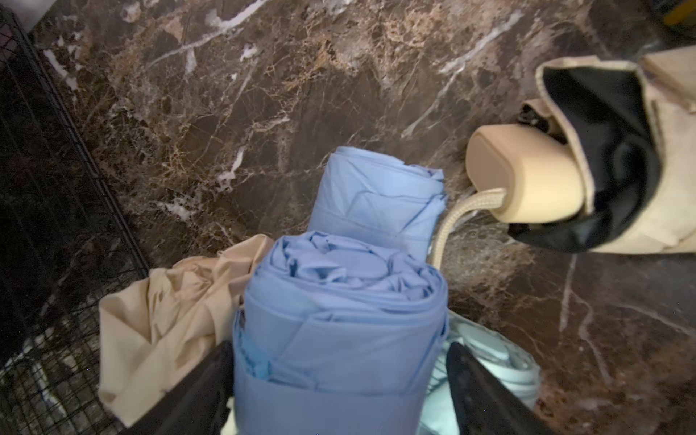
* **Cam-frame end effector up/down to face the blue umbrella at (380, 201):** up
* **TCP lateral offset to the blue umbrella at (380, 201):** 1.6 cm right
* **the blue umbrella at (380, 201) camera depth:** 9.8 cm
